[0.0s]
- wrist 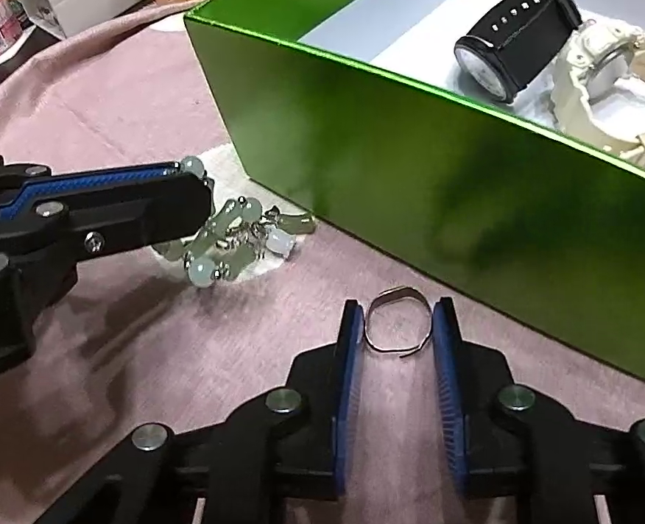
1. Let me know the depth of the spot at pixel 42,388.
147 millimetres
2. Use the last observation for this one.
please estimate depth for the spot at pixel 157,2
294 millimetres
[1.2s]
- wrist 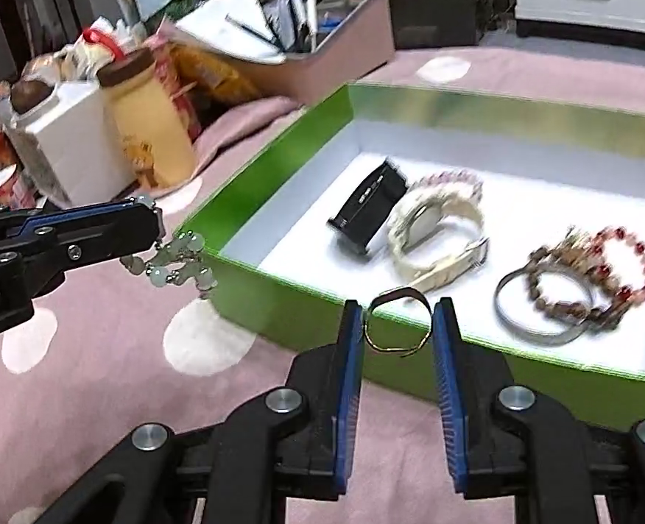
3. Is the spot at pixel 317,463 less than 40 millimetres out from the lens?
no
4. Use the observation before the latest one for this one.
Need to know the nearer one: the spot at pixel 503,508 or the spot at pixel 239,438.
the spot at pixel 239,438
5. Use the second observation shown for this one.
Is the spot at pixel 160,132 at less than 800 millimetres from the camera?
yes
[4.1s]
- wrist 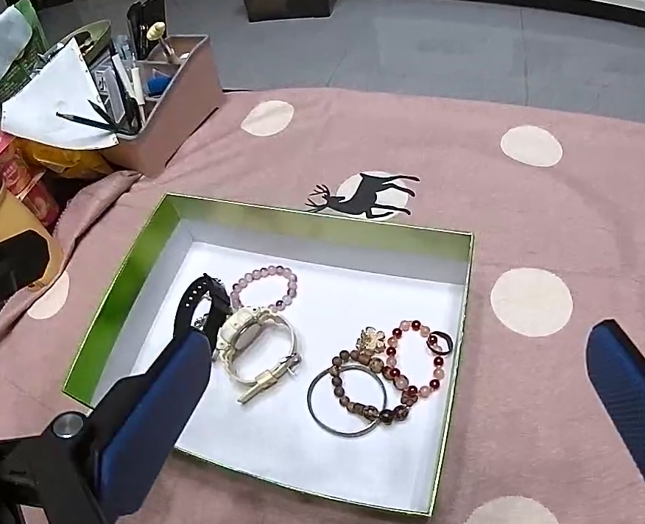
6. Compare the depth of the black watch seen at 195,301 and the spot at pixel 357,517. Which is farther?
the black watch seen at 195,301
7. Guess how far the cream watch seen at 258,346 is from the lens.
384 millimetres
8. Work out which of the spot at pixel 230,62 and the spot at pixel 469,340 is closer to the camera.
the spot at pixel 469,340
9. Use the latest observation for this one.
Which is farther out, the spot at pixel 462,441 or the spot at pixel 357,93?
the spot at pixel 357,93
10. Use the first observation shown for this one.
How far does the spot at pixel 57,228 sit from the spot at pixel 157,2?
289 millimetres
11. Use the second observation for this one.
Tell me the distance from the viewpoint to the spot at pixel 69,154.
419 millimetres
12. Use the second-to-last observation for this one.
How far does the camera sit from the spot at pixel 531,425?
70 millimetres
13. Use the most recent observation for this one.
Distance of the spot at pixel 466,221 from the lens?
423 millimetres
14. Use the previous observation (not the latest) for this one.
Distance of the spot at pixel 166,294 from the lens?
341 millimetres
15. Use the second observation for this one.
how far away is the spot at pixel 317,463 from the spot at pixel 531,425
37 millimetres
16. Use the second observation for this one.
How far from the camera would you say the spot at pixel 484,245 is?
270 millimetres
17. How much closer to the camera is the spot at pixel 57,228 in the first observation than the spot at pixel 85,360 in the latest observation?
238 millimetres
